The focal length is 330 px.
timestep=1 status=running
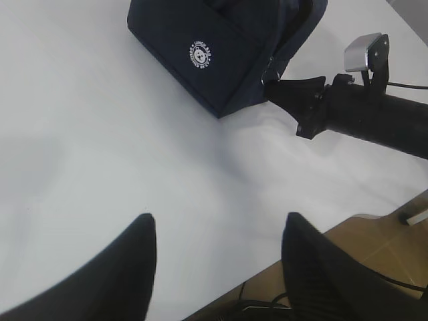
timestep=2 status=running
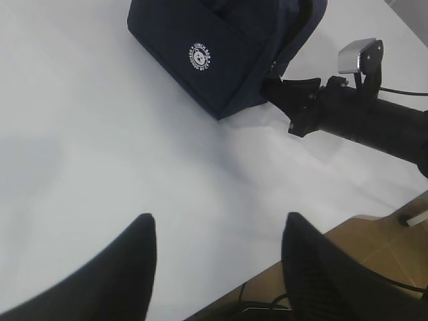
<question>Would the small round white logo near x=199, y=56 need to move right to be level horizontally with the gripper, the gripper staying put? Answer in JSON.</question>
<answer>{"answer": true}</answer>
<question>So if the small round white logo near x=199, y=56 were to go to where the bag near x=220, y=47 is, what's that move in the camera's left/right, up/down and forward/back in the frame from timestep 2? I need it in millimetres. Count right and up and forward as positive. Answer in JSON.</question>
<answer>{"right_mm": 26, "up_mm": 2, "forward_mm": -32}</answer>
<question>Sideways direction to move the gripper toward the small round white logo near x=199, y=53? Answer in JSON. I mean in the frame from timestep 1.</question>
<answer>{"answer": "left"}</answer>
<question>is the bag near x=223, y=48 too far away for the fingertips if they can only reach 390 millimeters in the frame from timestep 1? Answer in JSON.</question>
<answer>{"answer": false}</answer>
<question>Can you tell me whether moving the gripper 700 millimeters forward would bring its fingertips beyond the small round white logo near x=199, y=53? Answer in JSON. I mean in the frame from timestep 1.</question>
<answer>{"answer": true}</answer>
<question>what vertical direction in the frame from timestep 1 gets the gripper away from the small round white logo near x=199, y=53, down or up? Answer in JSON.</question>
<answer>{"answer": "down"}</answer>
